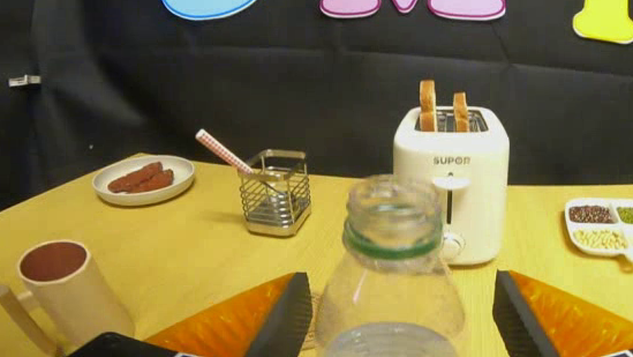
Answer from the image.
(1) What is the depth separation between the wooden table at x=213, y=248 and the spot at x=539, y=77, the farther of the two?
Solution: The spot at x=539, y=77 is farther by 0.108 m.
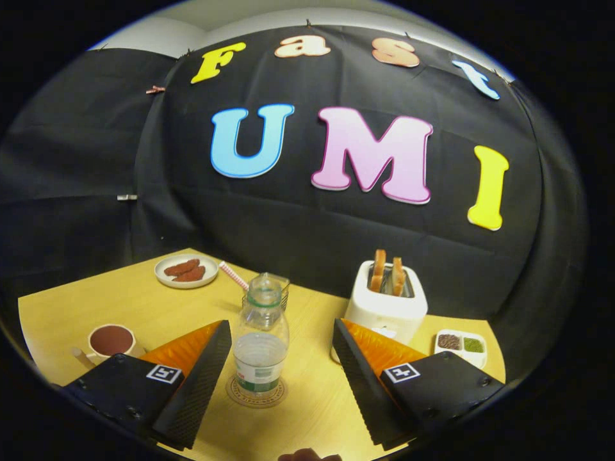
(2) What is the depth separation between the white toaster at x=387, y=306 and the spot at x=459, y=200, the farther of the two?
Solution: The spot at x=459, y=200 is farther by 0.217 m.
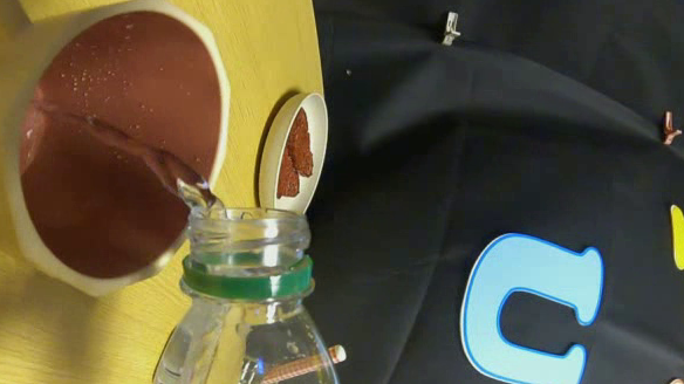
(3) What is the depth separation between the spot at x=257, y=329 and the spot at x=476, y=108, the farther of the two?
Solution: The spot at x=476, y=108 is farther by 0.789 m.
